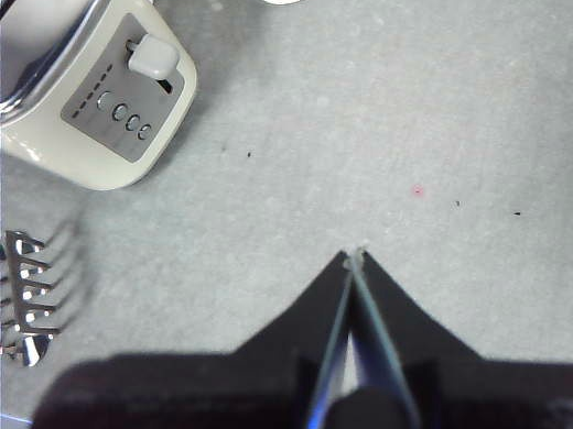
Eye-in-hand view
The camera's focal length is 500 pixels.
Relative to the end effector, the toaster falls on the left.
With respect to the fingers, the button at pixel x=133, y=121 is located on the left.
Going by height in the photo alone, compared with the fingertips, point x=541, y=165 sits higher.
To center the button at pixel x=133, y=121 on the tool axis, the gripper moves 6.7 inches left and 1.3 inches down.
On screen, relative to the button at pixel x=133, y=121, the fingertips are lower.
